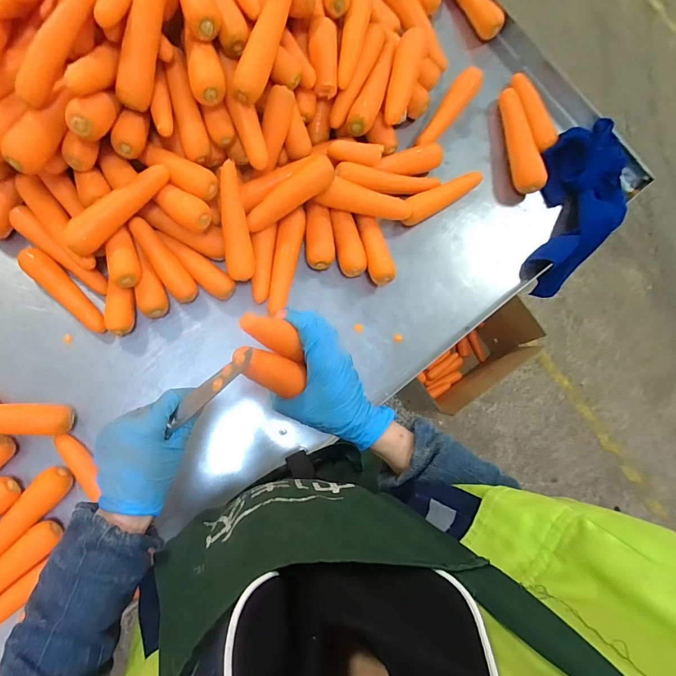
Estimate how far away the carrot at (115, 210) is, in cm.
53.9
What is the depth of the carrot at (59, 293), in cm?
59.3
